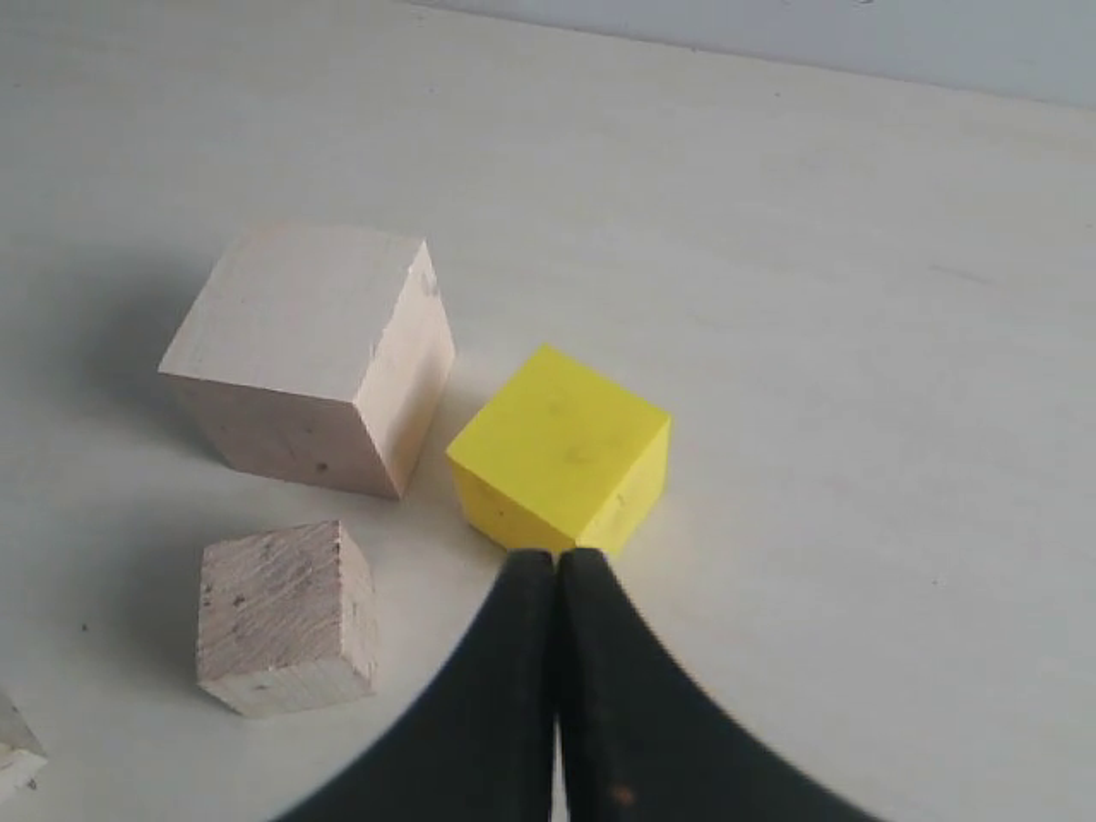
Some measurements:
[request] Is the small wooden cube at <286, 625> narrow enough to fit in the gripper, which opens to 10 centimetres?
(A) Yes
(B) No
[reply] A
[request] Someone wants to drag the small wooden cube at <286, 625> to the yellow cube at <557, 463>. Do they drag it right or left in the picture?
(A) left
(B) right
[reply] B
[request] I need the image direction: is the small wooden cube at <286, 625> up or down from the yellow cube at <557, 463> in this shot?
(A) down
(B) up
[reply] A
